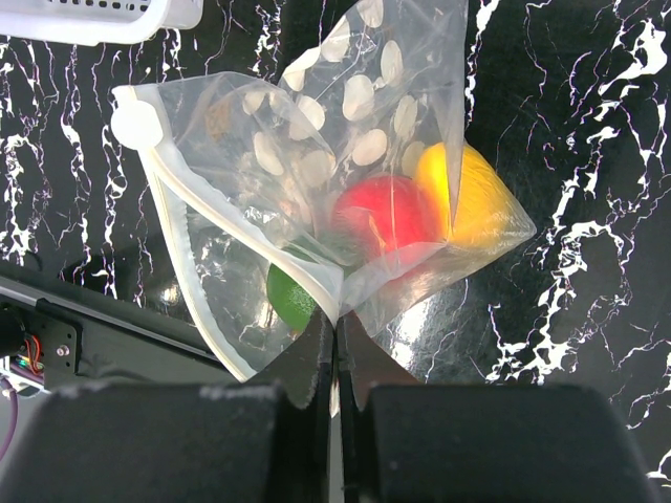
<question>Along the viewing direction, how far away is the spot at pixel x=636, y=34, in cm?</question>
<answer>I'd say 30.8 centimetres.</answer>
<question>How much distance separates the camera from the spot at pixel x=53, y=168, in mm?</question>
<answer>The depth is 463 millimetres.</answer>
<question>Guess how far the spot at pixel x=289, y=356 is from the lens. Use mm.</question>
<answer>I'd say 92 millimetres.</answer>
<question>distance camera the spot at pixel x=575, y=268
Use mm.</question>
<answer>353 millimetres from the camera.</answer>
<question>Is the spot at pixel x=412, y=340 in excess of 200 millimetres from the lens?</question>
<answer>yep</answer>
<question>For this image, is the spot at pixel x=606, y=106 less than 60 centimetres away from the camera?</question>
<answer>yep</answer>
